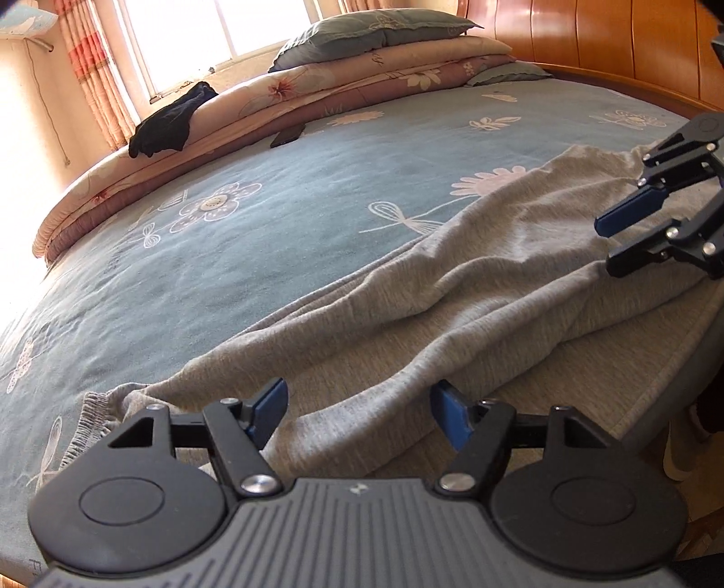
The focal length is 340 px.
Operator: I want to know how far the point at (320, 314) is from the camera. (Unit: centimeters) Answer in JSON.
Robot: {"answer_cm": 20.7}
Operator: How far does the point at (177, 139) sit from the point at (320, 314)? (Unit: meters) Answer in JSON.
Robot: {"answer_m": 0.900}
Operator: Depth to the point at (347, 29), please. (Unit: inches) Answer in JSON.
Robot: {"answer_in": 30.1}
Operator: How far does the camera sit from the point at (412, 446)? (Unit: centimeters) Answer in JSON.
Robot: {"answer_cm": 14.9}
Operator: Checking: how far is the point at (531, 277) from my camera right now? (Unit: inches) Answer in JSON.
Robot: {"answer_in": 8.5}
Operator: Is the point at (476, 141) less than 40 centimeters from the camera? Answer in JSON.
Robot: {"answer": false}
